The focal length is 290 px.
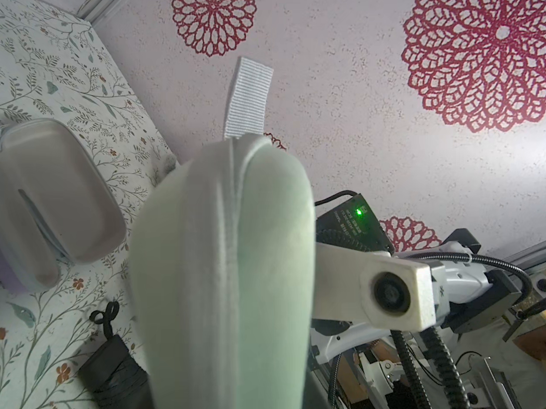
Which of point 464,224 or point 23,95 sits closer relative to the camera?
point 23,95

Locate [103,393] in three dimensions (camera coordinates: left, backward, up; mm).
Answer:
(167, -277, -172)

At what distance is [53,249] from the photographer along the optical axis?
0.305 m

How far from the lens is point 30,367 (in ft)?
0.792

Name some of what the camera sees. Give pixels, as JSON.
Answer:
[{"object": "grey strap", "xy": [248, 103]}]

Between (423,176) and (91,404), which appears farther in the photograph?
(423,176)

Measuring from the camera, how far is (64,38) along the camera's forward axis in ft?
1.649

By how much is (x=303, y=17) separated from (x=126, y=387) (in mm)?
715

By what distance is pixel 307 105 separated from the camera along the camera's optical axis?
70.5cm

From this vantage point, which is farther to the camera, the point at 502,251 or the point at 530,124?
the point at 502,251

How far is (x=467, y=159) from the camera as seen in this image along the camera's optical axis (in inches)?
28.37

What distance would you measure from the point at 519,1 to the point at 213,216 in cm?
85.5

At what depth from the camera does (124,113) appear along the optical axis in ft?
1.894

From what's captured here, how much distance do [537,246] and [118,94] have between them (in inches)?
40.22

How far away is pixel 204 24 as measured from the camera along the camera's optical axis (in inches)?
26.15

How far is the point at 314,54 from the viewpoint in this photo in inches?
26.55

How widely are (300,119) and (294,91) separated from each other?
6.4 cm

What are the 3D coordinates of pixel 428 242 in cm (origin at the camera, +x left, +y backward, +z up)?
(-37.2, -77.4, -8.4)
